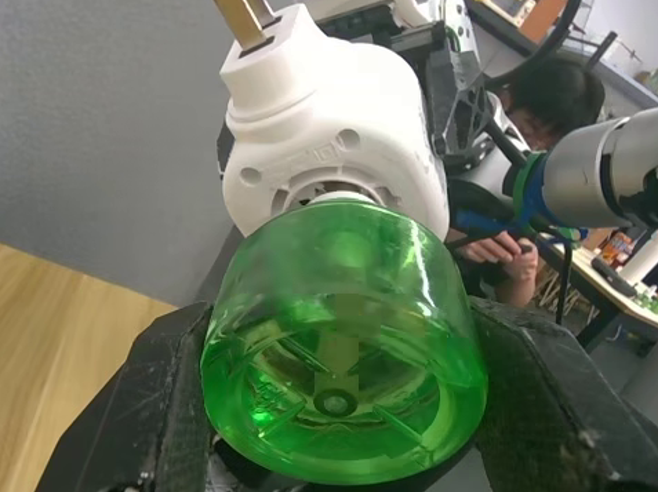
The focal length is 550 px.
| width of the green liquid bottle | 41 mm |
| distance from camera to the green liquid bottle | 87 mm |
